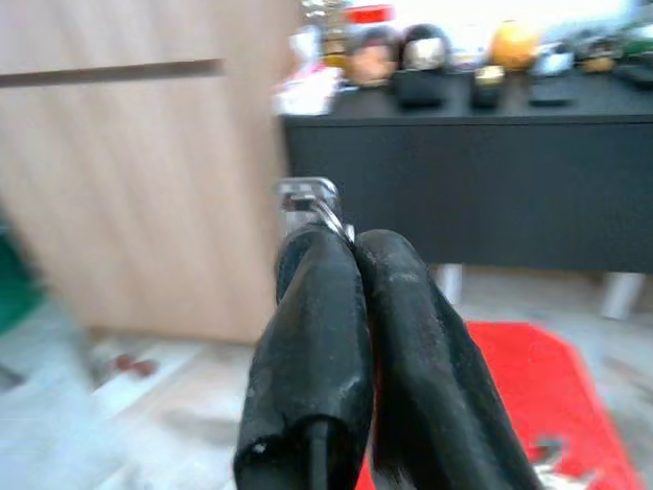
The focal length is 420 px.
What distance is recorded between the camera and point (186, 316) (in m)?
0.972

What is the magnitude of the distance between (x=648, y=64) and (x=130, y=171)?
105.8 cm

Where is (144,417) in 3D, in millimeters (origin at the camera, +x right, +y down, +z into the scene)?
(-407, 386, 941)

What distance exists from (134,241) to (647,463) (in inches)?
42.72

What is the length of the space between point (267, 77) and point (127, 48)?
244 mm

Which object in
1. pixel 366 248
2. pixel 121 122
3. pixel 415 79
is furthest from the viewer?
pixel 415 79

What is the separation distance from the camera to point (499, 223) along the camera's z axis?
0.864 meters

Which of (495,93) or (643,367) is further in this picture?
(643,367)

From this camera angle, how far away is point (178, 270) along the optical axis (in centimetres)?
88.6

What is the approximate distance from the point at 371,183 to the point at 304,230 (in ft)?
2.589

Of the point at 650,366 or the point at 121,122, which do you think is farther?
the point at 650,366

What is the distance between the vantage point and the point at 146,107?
2.208 feet

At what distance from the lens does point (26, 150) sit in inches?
31.17

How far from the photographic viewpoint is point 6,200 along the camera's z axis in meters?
0.868

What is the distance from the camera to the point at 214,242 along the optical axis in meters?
0.824

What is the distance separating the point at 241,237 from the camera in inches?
31.65

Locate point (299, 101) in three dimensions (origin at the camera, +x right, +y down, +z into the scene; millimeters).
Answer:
(-52, -275, 800)

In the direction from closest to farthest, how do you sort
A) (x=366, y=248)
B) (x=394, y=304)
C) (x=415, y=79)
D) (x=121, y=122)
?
(x=394, y=304)
(x=366, y=248)
(x=121, y=122)
(x=415, y=79)

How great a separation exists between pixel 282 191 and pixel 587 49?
41.91 inches

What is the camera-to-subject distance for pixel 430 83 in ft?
2.760

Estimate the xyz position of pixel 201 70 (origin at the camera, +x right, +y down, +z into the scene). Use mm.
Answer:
(-186, -260, 619)

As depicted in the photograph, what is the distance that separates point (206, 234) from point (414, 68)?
0.618m
